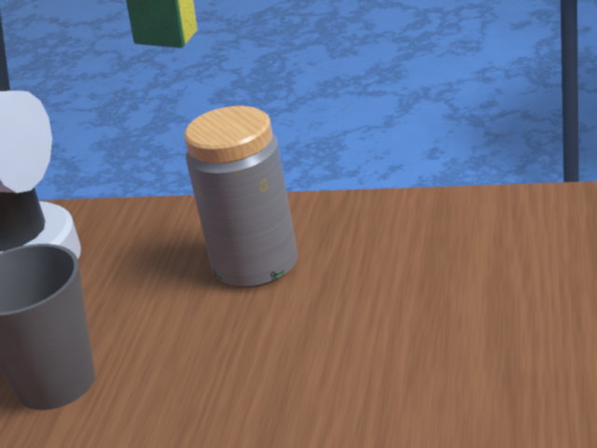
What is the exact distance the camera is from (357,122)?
7.853ft

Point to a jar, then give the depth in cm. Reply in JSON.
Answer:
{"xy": [241, 196], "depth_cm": 75.6}

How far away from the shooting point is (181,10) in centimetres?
105.4

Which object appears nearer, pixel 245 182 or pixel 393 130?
pixel 245 182

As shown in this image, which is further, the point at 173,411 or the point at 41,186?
the point at 41,186

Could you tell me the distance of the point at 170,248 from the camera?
0.870 m

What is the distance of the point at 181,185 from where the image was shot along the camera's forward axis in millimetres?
2272

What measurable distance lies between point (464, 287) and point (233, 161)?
0.190m

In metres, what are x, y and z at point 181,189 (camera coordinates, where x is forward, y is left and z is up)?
(2.254, 0.251, 0.073)

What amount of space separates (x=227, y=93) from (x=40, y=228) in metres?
1.809

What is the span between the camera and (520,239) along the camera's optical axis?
806 mm

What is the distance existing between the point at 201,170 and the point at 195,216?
160mm

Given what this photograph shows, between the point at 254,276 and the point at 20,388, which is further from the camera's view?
the point at 254,276

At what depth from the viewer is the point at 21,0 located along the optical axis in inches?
137.51

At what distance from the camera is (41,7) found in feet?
11.177

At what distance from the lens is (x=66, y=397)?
2.354ft

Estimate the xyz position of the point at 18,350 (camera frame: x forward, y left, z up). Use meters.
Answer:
(0.682, 0.182, -0.082)

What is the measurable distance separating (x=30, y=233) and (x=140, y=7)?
0.316 m
